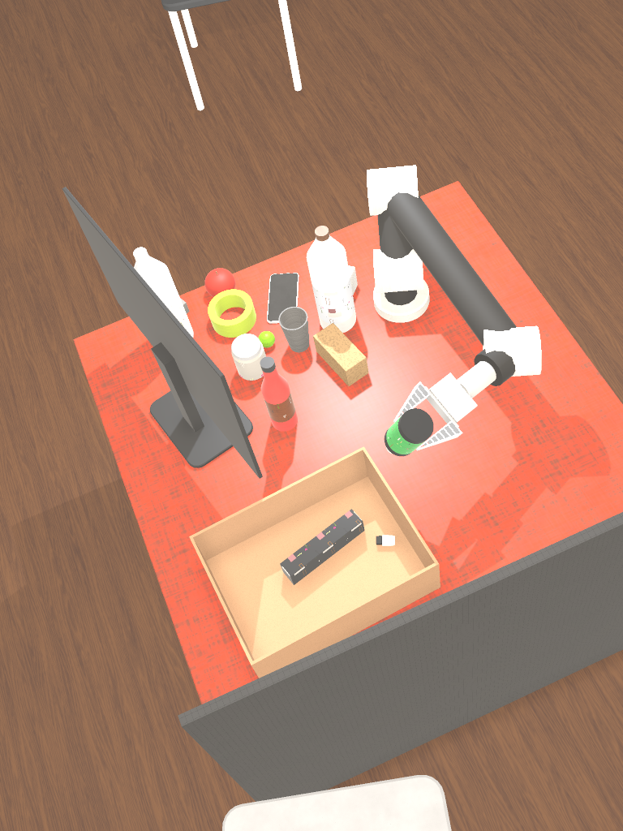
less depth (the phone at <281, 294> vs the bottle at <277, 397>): the bottle
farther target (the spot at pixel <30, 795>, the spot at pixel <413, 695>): the spot at pixel <30, 795>
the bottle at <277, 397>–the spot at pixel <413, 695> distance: 0.68 meters
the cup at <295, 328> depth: 2.29 meters
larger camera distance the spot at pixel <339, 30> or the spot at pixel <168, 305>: the spot at pixel <339, 30>
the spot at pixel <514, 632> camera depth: 1.94 meters
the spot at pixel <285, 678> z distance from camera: 1.62 meters
